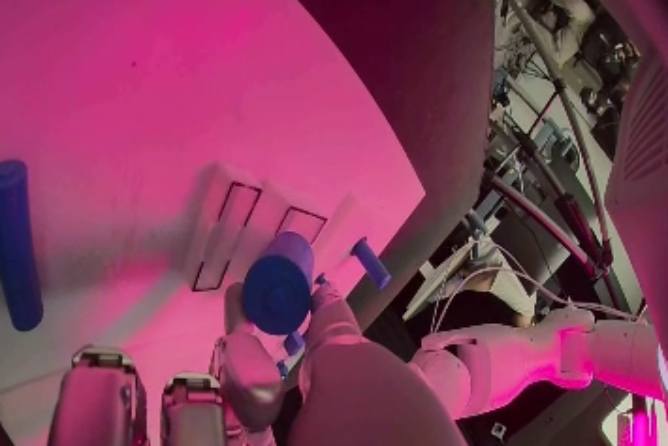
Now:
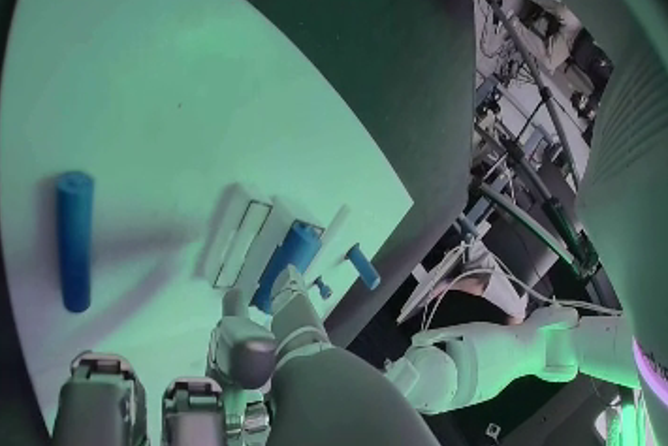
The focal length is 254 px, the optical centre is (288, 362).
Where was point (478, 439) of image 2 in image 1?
[484, 439]
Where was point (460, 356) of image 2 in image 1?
[473, 361]
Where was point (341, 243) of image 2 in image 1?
[346, 236]
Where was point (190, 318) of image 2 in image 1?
[173, 324]
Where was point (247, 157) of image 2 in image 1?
[228, 130]
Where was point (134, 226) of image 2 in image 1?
[90, 222]
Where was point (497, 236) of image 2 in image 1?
[506, 231]
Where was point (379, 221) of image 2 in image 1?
[388, 212]
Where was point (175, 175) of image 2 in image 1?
[136, 156]
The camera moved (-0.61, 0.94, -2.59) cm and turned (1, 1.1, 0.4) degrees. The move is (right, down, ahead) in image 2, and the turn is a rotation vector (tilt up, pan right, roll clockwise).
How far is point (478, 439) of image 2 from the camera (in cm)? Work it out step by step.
Same point in image 1: (484, 439)
Lens distortion: too large to triangulate
Estimated depth ≈ 254.5 cm
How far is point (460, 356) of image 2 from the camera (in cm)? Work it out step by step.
Same point in image 1: (473, 361)
Lens distortion: too large to triangulate
Estimated depth ≈ 34.7 cm
